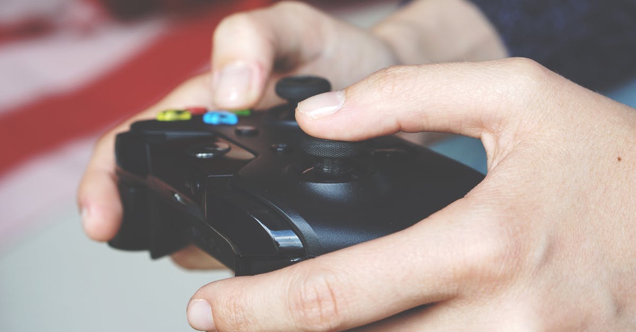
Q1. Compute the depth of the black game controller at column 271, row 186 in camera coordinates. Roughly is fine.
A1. 10 inches, roughly.

